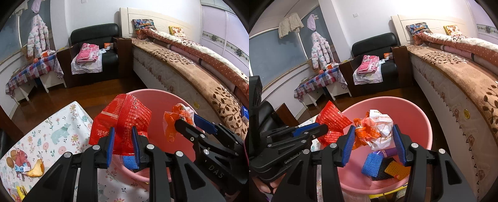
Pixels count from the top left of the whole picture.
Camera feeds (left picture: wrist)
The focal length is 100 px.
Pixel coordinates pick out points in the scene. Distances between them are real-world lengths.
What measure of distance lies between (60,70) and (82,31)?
76.8 cm

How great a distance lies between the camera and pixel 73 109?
0.242 m

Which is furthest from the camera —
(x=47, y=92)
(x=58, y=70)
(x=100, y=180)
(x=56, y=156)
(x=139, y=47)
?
(x=47, y=92)

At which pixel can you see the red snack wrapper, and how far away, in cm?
(122,115), 12.3 cm

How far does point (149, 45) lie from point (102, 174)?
1.089 meters

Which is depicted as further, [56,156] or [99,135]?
[56,156]

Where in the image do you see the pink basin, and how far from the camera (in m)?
(157, 99), 0.260 m

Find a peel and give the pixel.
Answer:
(36,169)

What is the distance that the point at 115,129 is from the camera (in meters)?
0.121

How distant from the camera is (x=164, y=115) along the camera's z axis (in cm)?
14.3

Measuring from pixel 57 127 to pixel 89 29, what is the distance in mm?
1567

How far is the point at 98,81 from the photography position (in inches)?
47.28

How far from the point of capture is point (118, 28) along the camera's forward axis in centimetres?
121.3

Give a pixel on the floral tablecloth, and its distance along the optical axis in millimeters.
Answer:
(51, 132), 195 millimeters

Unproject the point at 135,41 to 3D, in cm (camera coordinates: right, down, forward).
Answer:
(15.6, -85.9, 106.8)

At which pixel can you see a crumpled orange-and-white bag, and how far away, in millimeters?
(175, 118), 127 millimeters

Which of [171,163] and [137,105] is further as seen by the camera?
[137,105]

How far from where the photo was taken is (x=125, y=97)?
0.132 meters

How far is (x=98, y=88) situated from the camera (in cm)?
113.2

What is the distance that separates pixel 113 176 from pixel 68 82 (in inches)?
50.24

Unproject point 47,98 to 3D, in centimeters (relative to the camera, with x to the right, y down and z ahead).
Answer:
(-111.2, -10.5, 107.6)

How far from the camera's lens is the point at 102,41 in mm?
1192
